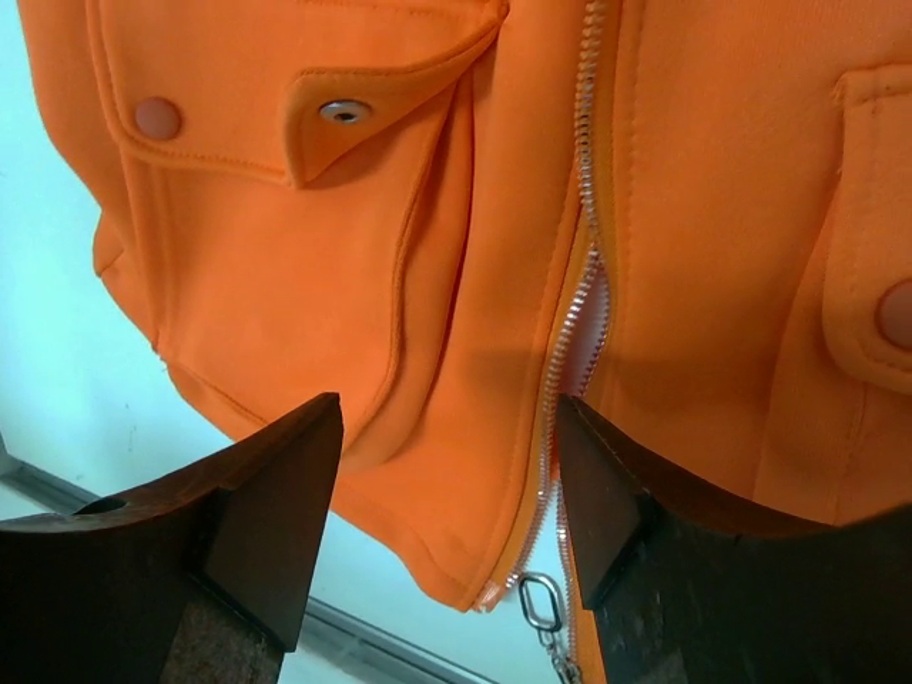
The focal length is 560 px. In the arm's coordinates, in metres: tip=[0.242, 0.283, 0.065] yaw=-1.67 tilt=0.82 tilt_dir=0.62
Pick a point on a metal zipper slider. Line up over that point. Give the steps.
Metal zipper slider: at (549, 626)
Where the gripper would land: (520, 369)
Gap right in the image ≈ 0.009 m
Gap up in the image ≈ -0.106 m
Image right, in the arm's axes = (cos(yaw), sin(yaw)) = (cos(-1.67), sin(-1.67)) = (-0.099, -0.995)
Image up, in the arm's axes = (-sin(yaw), cos(yaw)) = (0.995, -0.099)
Move = gap right · image right + gap up · image up = 0.009 · (-0.099, -0.995) + (-0.106) · (0.995, -0.099) = (-0.106, 0.002) m
New position = tip + move = (0.242, 0.283) + (-0.106, 0.002) = (0.136, 0.285) m
Length of the move = √((-0.106)² + 0.002²) = 0.106 m
Lined up before moving (within 0.02 m)? 0.106 ≥ 0.02, so no
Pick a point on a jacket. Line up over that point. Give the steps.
Jacket: at (453, 213)
Where the gripper would land: (520, 369)
Gap right in the image ≈ -0.024 m
Gap up in the image ≈ 0.049 m
Image right, in the arm's axes = (cos(yaw), sin(yaw)) = (cos(-1.67), sin(-1.67)) = (-0.099, -0.995)
Image up, in the arm's axes = (-sin(yaw), cos(yaw)) = (0.995, -0.099)
Move = gap right · image right + gap up · image up = -0.024 · (-0.099, -0.995) + 0.049 · (0.995, -0.099) = (0.051, 0.019) m
New position = tip + move = (0.242, 0.283) + (0.051, 0.019) = (0.293, 0.302) m
Length of the move = √(0.051² + 0.019²) = 0.054 m
Lined up before moving (within 0.02 m)? 0.054 ≥ 0.02, so no
